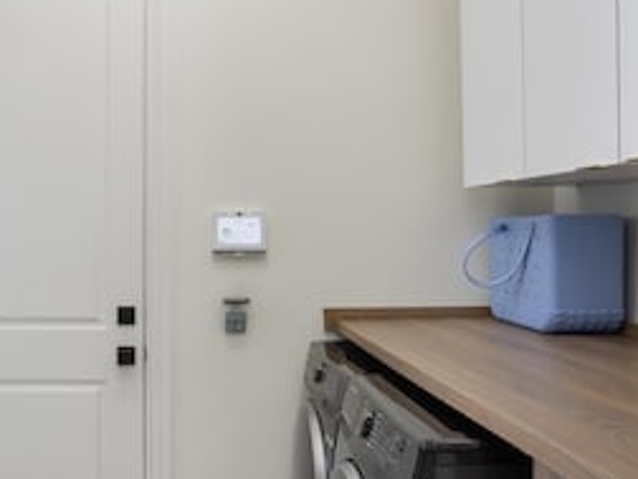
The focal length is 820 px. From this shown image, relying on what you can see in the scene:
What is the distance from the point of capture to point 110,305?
8.69ft

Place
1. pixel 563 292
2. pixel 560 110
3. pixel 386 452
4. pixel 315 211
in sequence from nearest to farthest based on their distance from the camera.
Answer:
1. pixel 386 452
2. pixel 560 110
3. pixel 563 292
4. pixel 315 211

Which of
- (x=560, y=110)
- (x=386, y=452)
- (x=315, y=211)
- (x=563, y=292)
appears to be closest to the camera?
(x=386, y=452)

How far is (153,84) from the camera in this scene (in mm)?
2658

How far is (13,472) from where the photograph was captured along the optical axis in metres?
2.59

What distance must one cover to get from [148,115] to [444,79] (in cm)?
100

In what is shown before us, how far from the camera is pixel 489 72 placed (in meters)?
2.40

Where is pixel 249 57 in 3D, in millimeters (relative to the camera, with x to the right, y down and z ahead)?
(-242, -609, 2726)

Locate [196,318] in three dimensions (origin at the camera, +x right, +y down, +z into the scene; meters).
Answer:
(-0.42, 0.26, 2.69)

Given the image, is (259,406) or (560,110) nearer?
(560,110)

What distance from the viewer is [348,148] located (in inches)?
109

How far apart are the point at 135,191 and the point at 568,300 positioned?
1.35 metres

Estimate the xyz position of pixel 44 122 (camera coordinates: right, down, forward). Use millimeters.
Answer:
(-913, -387, 2609)

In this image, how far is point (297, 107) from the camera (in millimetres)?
2750

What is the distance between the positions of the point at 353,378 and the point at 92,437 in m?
1.12

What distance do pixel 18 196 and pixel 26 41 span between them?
51 centimetres

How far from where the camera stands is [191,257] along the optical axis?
2.69m

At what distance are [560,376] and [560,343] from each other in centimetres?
53

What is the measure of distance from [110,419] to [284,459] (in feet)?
1.96

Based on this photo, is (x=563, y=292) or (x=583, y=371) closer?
(x=583, y=371)

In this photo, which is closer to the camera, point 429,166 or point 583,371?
point 583,371

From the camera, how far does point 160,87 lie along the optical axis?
2.66m

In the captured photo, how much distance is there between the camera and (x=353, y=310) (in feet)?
9.09
